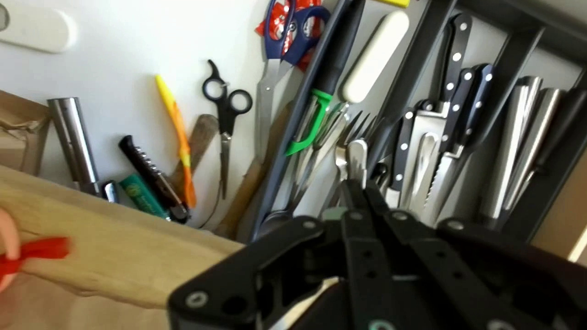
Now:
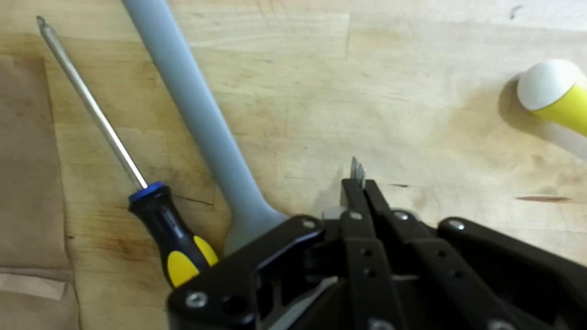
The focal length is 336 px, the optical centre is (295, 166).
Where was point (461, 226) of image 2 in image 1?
on the gripper
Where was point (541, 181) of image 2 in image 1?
out of view
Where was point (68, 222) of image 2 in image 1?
out of view
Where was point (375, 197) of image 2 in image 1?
on the gripper
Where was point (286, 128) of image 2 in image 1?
out of view
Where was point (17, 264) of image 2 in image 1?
out of view
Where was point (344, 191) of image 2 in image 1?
on the gripper
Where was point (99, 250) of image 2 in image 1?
out of view
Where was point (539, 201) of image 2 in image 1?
out of view
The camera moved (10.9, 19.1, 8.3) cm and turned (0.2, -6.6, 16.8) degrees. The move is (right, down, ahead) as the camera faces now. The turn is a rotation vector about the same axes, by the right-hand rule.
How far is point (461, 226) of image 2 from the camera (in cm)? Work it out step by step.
Same point in image 1: it moves with the camera, so can't triangulate
Estimated depth ≈ 11.8 cm
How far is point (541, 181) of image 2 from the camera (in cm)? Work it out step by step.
Same point in image 1: out of view, so can't triangulate
Estimated depth ≈ 21.1 cm
